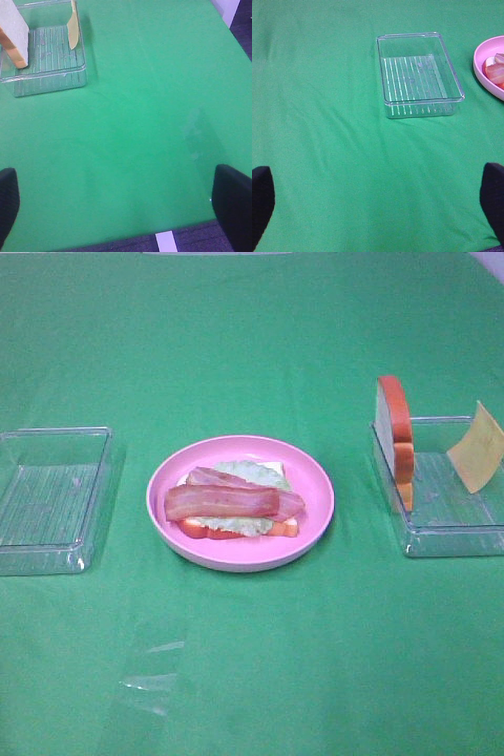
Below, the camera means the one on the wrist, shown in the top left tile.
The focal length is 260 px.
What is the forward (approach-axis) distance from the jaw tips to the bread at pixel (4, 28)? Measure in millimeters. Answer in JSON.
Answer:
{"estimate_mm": 320}
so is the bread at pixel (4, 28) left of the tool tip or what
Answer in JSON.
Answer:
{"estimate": true}
